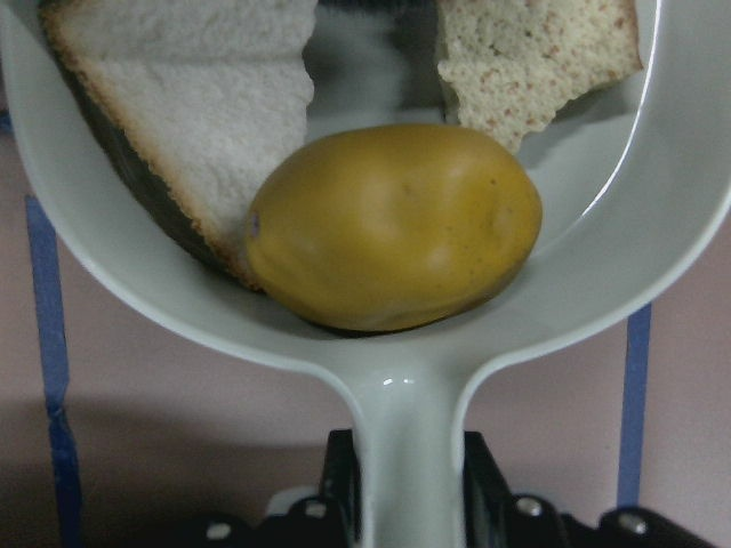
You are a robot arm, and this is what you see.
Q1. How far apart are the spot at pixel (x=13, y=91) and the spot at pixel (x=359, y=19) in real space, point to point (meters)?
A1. Approximately 0.116m.

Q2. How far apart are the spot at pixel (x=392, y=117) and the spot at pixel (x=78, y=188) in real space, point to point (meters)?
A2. Approximately 0.110m.

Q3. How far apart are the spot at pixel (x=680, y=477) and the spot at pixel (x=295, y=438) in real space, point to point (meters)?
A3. Approximately 0.171m.

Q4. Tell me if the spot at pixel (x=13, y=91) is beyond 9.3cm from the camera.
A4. yes

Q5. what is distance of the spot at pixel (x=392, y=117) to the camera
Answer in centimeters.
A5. About 20.0cm.

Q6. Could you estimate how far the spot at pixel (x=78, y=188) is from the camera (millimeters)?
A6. Estimated at 153mm.

